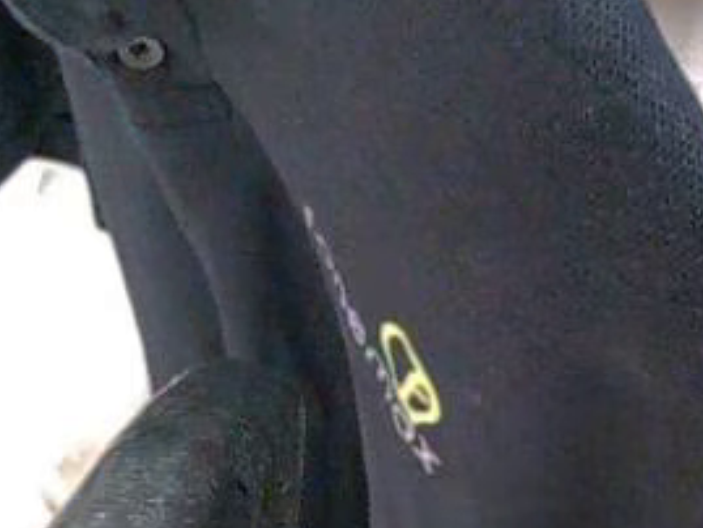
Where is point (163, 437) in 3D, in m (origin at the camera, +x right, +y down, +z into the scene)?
(-0.013, 0.012, 0.078)

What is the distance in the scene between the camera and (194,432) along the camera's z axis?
0.257 ft

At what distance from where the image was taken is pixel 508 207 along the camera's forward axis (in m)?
0.158

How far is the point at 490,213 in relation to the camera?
0.162 meters

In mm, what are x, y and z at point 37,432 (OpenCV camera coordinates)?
(-276, 150, 979)

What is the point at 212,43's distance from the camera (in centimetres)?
20.7

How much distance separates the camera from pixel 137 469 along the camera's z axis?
7.3cm

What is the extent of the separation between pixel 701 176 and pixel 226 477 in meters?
0.076

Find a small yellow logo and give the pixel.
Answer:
[411,380]

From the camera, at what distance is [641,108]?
13.2cm

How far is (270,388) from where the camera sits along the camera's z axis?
0.302 feet

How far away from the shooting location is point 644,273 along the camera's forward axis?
5.24 inches
